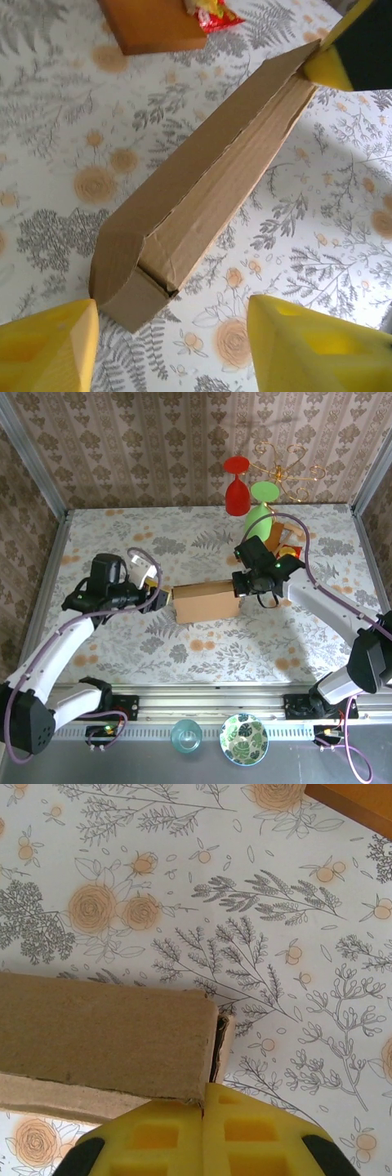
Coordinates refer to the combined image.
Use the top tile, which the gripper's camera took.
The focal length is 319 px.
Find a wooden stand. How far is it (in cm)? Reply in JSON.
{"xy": [148, 24], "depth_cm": 40.6}
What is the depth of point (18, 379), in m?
0.056
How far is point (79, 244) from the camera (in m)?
0.282
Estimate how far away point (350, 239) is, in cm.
37.5
